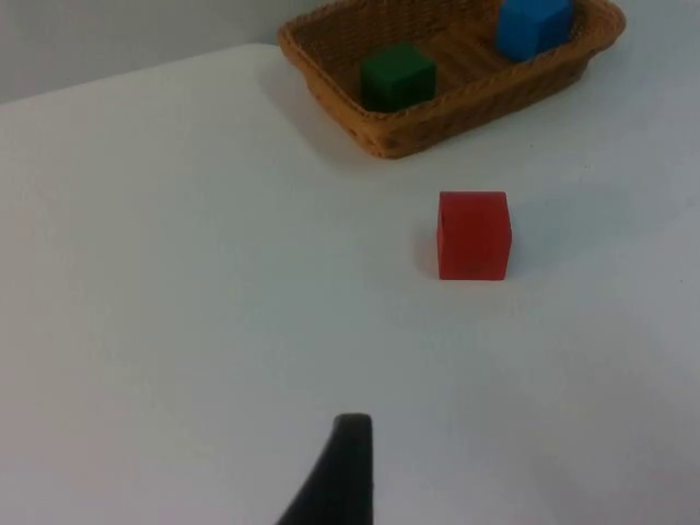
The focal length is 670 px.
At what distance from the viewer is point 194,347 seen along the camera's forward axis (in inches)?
18.85

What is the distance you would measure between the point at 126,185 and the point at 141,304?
5.54 inches

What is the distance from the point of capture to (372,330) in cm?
48.4

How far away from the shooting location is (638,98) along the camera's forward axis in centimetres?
65.4

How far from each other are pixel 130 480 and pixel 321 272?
0.200 metres

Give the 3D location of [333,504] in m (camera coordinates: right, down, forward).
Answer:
(-0.003, 0.028, 0.083)

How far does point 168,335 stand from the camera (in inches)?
19.13

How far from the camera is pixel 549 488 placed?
404 mm

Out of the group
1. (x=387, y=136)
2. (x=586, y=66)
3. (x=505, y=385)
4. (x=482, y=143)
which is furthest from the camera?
(x=586, y=66)

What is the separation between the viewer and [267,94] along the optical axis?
2.222ft

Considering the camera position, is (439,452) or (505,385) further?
(505,385)

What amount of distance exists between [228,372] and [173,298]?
8.3 centimetres

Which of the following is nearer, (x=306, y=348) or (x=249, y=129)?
(x=306, y=348)

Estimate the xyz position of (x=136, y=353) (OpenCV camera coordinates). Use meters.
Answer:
(-0.154, 0.056, 0.477)

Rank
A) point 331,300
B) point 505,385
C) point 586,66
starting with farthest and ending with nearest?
point 586,66, point 331,300, point 505,385

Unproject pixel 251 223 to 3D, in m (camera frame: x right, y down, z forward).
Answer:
(-0.086, -0.043, 0.558)

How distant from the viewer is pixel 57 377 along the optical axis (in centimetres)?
46.5

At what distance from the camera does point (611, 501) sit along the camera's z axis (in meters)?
0.398

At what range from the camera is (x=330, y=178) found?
0.592 m

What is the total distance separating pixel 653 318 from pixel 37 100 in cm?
60.5

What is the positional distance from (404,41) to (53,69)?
356mm

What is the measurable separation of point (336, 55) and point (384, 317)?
12.33 inches
